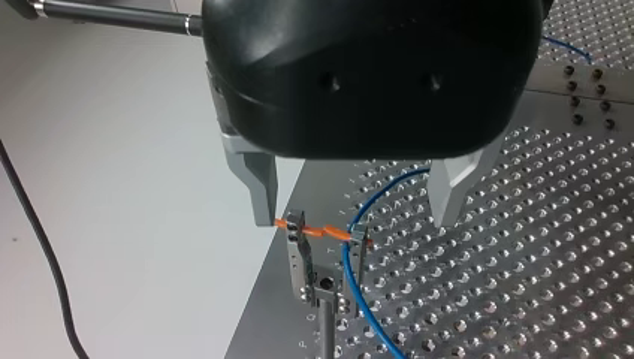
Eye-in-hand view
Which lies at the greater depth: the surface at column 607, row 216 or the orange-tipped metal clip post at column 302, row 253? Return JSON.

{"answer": "surface at column 607, row 216"}

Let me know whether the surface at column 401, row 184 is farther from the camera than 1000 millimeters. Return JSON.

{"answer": false}

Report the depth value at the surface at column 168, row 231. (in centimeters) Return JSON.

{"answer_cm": 118}

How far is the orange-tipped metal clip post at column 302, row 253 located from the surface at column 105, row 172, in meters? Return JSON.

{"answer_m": 1.31}

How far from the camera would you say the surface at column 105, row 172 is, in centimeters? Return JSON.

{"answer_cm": 133}

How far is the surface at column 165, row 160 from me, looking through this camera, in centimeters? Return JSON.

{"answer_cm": 136}

